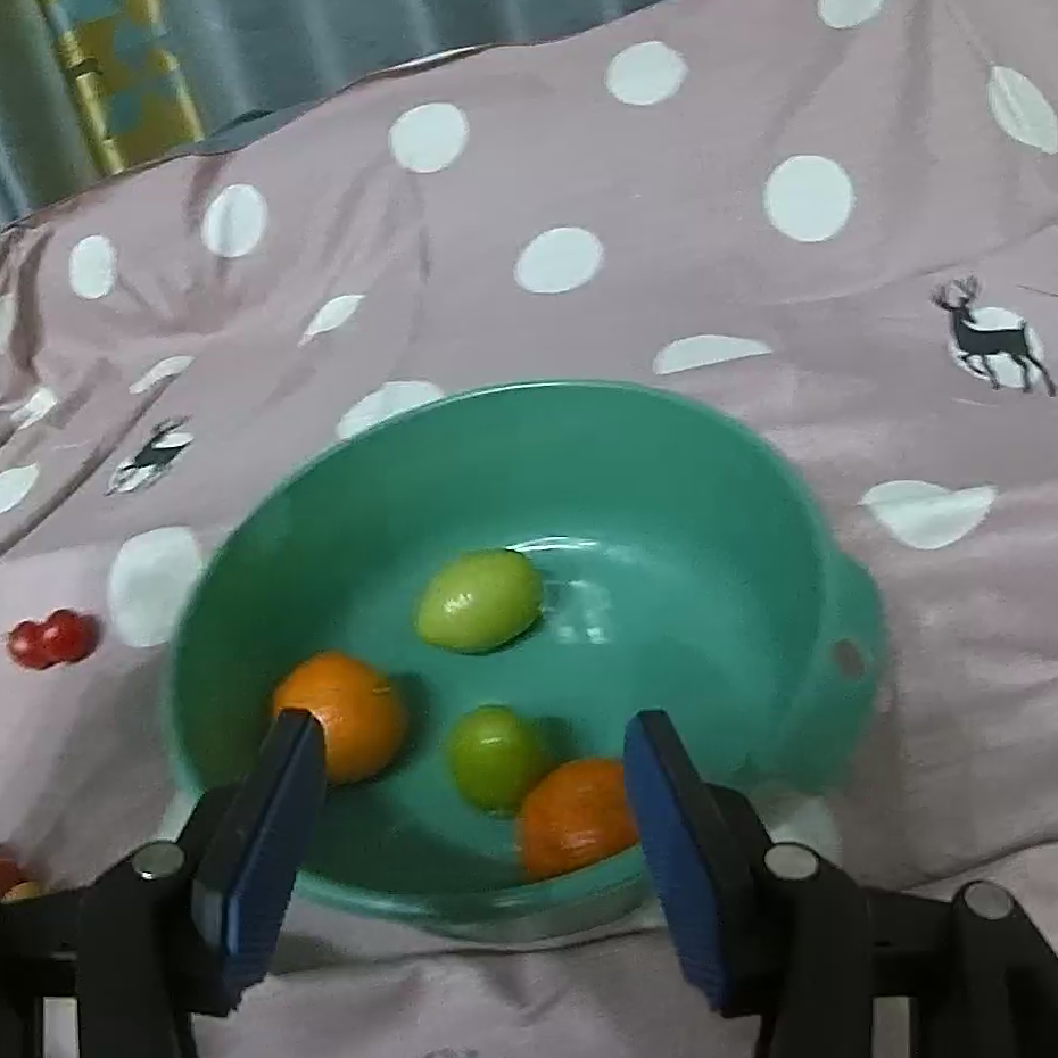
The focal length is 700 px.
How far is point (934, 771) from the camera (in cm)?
18.8
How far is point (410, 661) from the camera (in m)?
0.28
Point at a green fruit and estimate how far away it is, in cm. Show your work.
Pixel: (480, 600)
Edge pixels: (419, 601), (540, 601)
Size in pixels = 540 - 419 = 121 px
Physical size ≈ 4.8 cm
Distance from the camera = focal length * physical size / size in pixels = 700 * 4.8 / 121 = 27.8 cm
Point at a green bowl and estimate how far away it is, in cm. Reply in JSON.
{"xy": [702, 594], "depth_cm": 25.5}
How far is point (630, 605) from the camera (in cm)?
27.0
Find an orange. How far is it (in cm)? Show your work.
Pixel: (361, 712)
Edge pixels: (299, 664), (387, 764)
Size in pixels = sqrt((387 - 299)^2 + (764 - 664)^2) = 133 px
Physical size ≈ 4.6 cm
Distance from the camera = focal length * physical size / size in pixels = 700 * 4.6 / 133 = 24.2 cm
